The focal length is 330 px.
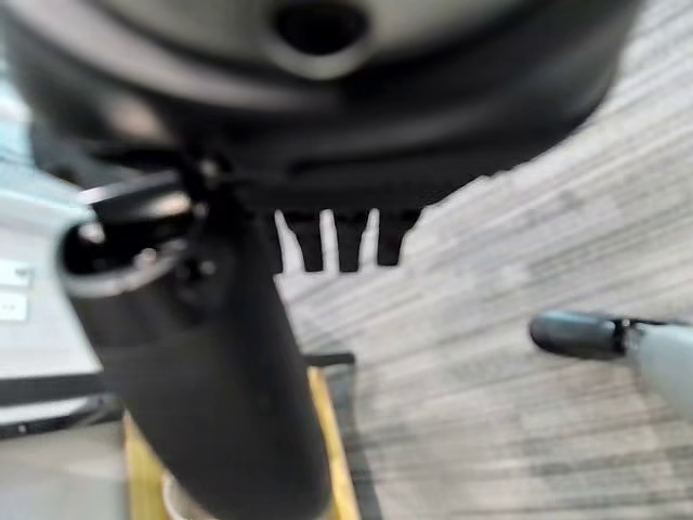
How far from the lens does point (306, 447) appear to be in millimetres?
79

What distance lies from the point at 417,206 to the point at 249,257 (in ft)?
0.12

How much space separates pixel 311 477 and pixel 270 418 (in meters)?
0.03

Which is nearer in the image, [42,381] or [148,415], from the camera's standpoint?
[148,415]

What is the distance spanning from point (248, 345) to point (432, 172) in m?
0.05

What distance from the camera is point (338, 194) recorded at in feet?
0.20

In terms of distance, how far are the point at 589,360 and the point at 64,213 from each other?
1372 millimetres

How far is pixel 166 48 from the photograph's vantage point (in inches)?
1.45

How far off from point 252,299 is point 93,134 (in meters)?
0.03

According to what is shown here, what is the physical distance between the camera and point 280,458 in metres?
0.07

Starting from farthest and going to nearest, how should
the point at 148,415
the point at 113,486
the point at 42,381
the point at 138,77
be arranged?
the point at 113,486 → the point at 42,381 → the point at 148,415 → the point at 138,77

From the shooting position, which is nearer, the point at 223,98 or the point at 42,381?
the point at 223,98

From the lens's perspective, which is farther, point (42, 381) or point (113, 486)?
point (113, 486)

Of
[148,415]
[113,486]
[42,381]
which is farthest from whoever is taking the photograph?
[113,486]

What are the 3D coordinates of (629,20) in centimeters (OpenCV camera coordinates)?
(3.7, -3.2, 4.1)

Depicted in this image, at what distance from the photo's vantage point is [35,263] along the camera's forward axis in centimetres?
93.3

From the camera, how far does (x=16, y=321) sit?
0.84m

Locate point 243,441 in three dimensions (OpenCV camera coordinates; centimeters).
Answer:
(-2.2, 3.6, 6.8)

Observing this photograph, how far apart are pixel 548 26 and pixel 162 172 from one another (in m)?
0.06

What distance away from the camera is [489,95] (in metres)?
0.04

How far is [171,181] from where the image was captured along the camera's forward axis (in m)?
0.05

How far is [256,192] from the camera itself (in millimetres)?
58

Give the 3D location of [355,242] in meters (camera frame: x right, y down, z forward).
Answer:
(0.004, -0.010, 0.121)
